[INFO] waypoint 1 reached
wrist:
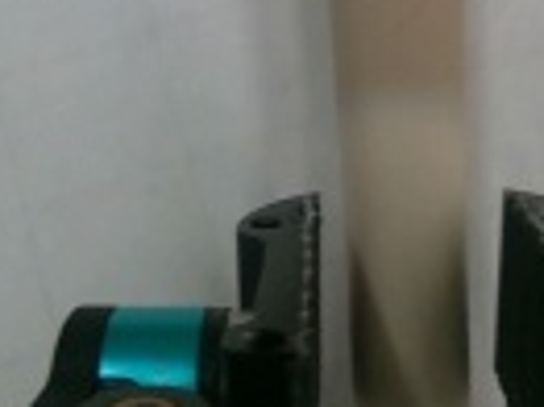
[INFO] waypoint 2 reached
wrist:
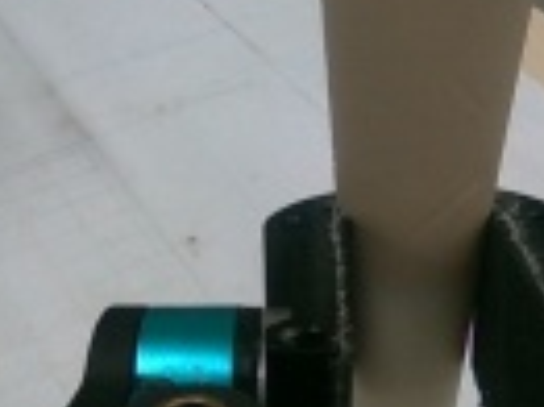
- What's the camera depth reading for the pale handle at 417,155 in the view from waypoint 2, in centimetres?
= 9
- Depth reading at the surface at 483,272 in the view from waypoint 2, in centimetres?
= 10
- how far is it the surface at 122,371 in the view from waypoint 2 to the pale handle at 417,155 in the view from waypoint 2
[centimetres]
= 3
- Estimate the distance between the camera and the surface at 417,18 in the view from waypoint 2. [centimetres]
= 8
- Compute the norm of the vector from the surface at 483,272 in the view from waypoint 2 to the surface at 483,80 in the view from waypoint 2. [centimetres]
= 3
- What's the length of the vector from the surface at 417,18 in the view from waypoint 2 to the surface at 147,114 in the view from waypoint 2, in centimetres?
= 47
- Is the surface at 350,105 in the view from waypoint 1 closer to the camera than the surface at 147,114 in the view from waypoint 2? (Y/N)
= Y
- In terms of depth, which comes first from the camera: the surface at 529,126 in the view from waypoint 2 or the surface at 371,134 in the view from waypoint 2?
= surface at 371,134 in the view from waypoint 2
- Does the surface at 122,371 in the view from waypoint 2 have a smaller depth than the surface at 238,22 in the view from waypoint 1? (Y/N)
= Y
